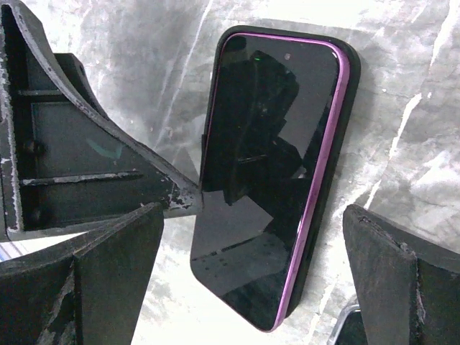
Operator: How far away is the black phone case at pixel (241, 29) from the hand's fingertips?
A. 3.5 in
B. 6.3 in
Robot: A
